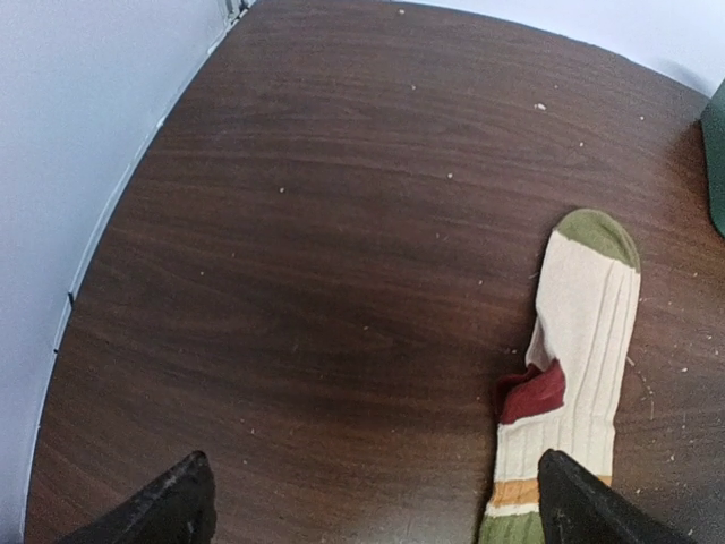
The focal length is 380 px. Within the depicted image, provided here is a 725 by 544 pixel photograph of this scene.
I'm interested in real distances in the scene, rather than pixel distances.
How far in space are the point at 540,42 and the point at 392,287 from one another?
14.64 inches

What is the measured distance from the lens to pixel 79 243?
0.271 metres

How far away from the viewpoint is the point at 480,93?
324 mm

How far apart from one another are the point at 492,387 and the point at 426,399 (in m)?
0.043

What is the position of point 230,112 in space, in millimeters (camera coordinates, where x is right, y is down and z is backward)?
(-132, -157, -313)

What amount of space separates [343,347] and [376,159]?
14.9 centimetres

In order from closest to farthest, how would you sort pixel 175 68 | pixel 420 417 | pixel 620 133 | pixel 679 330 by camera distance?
pixel 420 417
pixel 679 330
pixel 620 133
pixel 175 68

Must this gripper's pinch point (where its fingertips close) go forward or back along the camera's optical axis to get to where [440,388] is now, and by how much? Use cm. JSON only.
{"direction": "forward", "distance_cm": 13.1}

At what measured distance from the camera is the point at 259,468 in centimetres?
20.5

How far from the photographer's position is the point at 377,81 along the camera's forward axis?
0.328 m

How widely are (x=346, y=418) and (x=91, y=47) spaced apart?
37.8cm

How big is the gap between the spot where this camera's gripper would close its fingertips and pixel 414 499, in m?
0.132

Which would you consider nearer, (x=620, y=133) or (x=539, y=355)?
(x=539, y=355)

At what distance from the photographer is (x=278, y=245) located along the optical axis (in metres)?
0.260

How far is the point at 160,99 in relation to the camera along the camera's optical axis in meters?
0.351

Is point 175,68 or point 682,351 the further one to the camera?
point 175,68

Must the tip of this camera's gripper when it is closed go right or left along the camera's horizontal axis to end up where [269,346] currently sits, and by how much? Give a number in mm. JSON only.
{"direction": "left", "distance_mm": 67}

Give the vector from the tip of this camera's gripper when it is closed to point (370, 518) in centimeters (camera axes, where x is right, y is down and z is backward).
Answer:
(-0.2, 8.6, -10.2)

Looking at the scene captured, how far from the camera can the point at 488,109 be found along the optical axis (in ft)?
1.035

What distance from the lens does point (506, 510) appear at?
0.608 ft

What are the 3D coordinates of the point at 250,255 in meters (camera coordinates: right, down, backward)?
(-0.085, -0.019, -0.257)

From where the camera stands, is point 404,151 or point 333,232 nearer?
point 333,232

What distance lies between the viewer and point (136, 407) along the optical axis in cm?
21.4

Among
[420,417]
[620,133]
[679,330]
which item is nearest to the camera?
[420,417]

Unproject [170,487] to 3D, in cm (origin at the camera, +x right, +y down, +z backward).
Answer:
(-4.8, 4.8, -7.2)

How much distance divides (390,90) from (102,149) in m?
0.281

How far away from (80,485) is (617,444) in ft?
1.239
